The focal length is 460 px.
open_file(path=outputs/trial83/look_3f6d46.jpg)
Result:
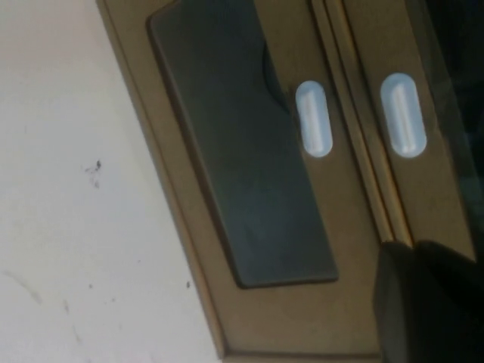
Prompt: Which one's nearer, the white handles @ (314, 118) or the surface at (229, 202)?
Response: the white handles @ (314, 118)

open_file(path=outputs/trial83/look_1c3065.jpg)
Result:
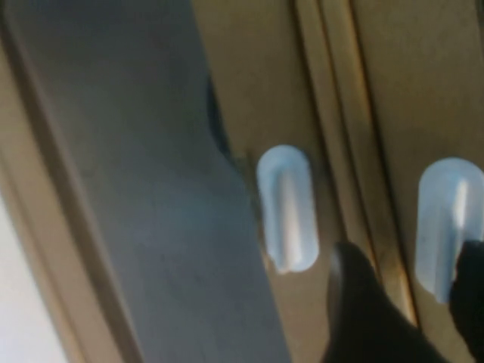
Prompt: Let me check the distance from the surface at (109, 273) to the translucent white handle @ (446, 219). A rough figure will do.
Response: ~13 centimetres

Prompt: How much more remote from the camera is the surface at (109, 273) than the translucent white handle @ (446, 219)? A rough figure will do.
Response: ~7 centimetres

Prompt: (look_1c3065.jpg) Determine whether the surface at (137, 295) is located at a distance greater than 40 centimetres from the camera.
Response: no

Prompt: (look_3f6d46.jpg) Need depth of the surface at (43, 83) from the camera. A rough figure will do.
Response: ~27 centimetres

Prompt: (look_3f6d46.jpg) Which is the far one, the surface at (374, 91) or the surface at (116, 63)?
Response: the surface at (116, 63)

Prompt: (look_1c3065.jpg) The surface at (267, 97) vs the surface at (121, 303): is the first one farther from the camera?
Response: no

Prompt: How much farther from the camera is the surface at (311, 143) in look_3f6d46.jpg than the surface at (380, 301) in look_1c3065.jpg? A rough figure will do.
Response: 17 centimetres

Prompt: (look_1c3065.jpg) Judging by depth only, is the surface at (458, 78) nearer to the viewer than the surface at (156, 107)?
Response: yes

